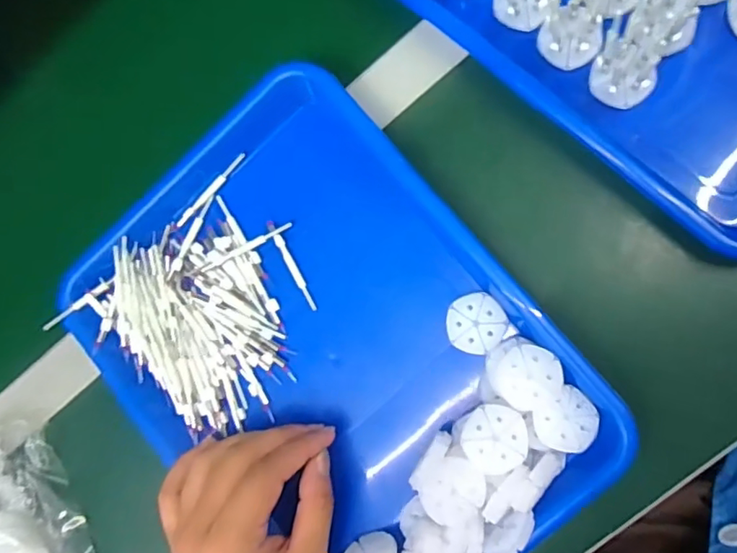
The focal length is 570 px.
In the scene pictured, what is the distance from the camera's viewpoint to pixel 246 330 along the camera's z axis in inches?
15.70

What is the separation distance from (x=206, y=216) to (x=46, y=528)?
0.792 ft

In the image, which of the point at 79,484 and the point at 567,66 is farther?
the point at 79,484

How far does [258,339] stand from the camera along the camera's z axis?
1.305 feet

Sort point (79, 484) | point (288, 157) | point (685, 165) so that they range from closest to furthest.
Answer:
point (685, 165), point (288, 157), point (79, 484)

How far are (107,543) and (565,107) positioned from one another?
43.5 cm

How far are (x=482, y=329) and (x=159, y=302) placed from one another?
0.219 meters

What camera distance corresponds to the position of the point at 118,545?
1.424 ft

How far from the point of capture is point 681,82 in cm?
32.8

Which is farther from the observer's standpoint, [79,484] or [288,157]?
[79,484]

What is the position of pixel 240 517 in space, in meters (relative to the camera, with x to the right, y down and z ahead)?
(-0.069, 0.134, 0.329)

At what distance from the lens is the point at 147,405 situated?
0.408 m

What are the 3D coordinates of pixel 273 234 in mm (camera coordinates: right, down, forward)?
(-62, -29, 395)

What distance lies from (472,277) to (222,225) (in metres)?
0.178

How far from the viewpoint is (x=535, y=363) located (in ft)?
1.064

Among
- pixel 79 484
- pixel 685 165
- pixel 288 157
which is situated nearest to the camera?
pixel 685 165

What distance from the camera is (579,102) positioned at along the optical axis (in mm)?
343

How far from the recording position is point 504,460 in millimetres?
318

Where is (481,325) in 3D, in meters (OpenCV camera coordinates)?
(0.073, 0.031, 0.354)

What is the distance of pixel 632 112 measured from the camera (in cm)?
33.5

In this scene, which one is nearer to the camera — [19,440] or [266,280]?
[266,280]

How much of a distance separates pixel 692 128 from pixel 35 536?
511mm

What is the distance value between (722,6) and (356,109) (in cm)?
23.4
